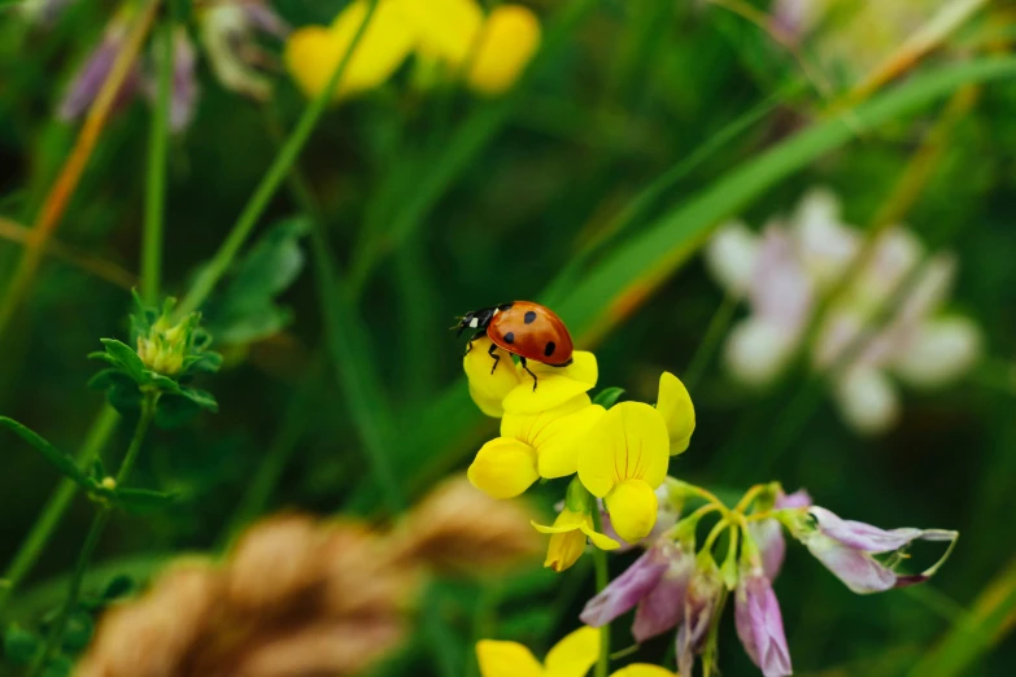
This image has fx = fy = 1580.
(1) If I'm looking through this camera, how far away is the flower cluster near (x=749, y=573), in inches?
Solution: I'd say 3.8 in.
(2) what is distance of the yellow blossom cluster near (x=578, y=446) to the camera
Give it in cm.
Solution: Depth: 9.3 cm.
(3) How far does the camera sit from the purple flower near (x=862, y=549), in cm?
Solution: Approximately 9.6 cm.
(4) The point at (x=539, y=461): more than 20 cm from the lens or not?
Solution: no
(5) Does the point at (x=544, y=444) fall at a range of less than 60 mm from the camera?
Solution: no
